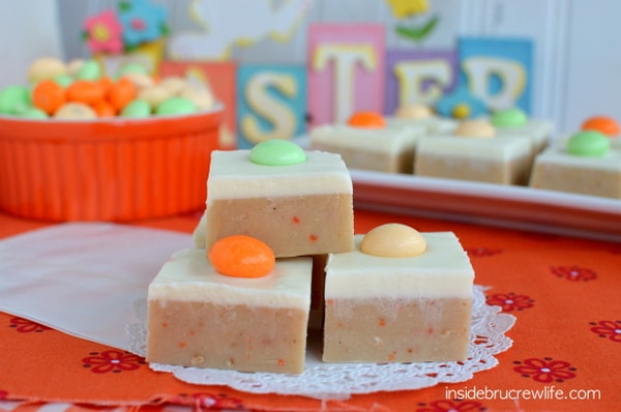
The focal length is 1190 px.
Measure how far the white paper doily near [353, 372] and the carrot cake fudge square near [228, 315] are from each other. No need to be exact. 4 cm.
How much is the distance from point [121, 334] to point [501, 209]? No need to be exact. 17 cm.
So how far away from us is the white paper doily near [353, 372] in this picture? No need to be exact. 31 cm.
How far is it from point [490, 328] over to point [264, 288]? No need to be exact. 7 cm.
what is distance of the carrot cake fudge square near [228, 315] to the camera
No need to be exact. 31 cm.
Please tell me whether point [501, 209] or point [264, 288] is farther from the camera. Point [501, 209].
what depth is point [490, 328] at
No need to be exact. 34 cm.
